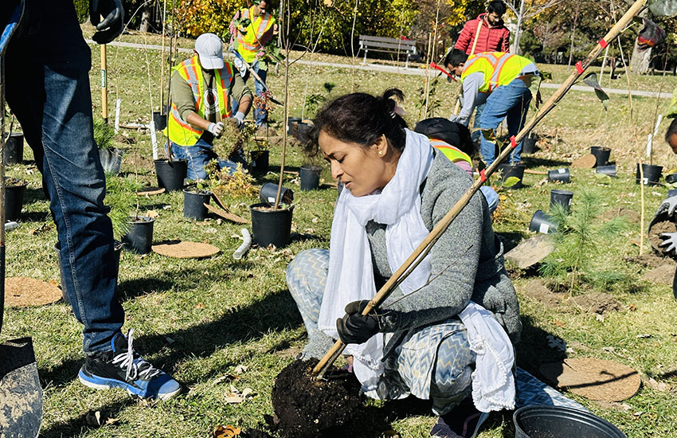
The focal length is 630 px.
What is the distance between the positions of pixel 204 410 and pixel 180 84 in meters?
4.36

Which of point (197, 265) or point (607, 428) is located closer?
point (607, 428)

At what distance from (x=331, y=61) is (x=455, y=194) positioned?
1747 cm

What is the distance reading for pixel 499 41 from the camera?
27.3 feet

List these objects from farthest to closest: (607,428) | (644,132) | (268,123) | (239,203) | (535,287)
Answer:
(644,132) → (268,123) → (239,203) → (535,287) → (607,428)

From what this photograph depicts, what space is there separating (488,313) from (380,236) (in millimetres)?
505

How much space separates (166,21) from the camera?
7160 millimetres

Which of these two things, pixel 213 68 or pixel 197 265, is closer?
pixel 197 265

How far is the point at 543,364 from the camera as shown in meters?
3.20

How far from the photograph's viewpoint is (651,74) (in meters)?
20.8

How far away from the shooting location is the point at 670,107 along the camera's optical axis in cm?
262

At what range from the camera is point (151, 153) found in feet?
25.0

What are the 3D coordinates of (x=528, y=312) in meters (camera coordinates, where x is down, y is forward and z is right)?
(0.57, 3.87, 1.17)

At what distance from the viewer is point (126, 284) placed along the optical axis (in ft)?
12.5

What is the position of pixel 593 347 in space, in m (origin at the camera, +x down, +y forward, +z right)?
(0.71, 3.46, 1.40)

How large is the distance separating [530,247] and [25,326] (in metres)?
3.37

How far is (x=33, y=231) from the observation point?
181 inches

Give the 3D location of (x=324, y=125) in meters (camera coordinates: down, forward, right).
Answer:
(-0.35, 2.35, -0.05)

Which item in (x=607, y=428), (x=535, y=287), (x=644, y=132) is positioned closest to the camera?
(x=607, y=428)

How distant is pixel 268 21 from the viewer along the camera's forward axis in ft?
29.3

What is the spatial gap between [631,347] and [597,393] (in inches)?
26.8

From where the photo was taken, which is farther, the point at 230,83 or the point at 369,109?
the point at 230,83

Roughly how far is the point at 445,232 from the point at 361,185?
0.36 metres
